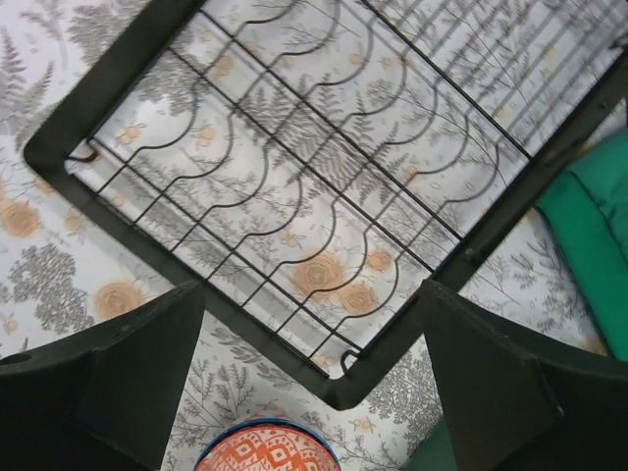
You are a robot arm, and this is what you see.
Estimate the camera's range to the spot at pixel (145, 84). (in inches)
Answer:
about 12.3 inches
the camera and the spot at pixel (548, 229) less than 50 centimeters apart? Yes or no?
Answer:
yes
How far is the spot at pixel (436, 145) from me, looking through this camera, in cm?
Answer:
about 33.6 centimeters
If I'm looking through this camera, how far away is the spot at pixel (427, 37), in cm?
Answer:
about 32.6 centimeters
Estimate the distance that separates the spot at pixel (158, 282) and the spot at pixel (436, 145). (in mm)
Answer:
about 268 millimeters
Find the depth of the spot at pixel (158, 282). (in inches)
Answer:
about 13.0 inches
